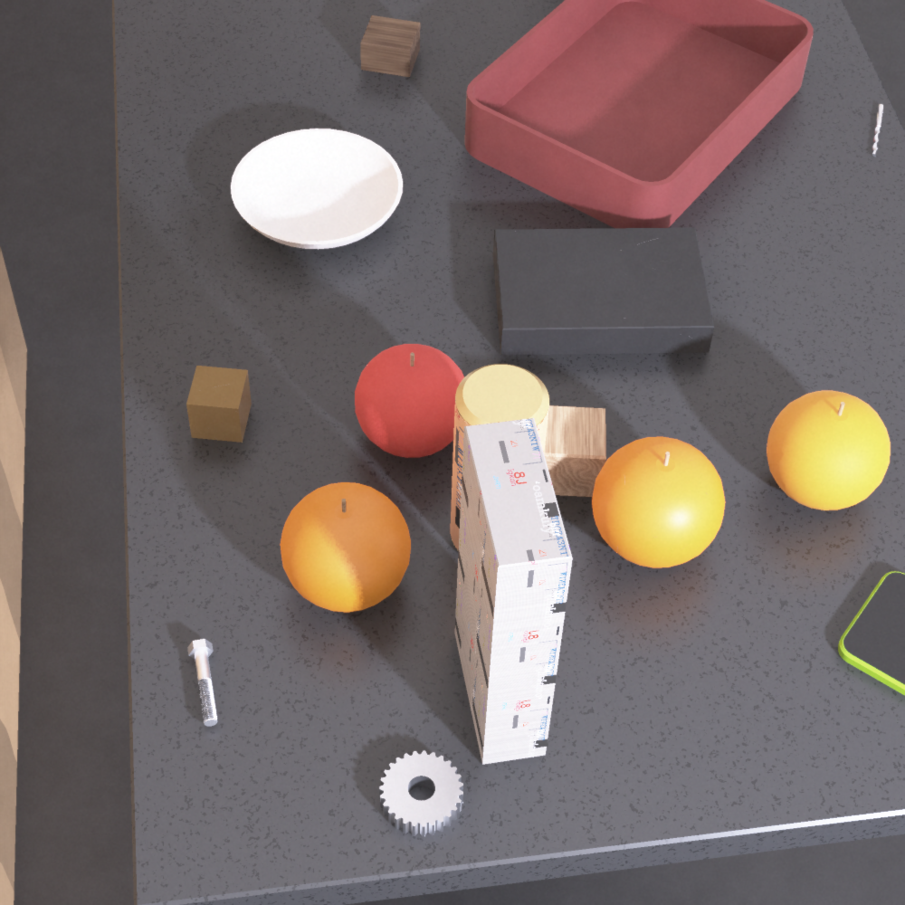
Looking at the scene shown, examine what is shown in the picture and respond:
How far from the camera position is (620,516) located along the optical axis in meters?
0.975

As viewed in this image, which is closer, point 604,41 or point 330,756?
point 330,756

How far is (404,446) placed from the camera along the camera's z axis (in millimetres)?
1033

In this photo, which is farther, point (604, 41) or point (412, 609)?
point (604, 41)

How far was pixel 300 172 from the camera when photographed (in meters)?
1.230

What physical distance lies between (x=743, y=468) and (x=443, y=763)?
11.62 inches

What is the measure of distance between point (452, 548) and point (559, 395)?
146 millimetres

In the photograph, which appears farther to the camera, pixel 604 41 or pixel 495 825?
pixel 604 41

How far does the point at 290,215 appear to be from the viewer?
120.4cm

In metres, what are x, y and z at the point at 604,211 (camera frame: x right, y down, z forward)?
(0.111, -0.176, 1.205)

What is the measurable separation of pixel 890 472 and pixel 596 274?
0.785ft

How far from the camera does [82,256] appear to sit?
2518 mm

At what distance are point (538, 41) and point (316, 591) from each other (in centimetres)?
54.2

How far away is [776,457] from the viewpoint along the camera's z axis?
3.356 feet

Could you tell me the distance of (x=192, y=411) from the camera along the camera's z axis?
3.458 feet

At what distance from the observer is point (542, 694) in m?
0.880

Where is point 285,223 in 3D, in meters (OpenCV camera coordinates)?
(-0.121, -0.167, 1.199)
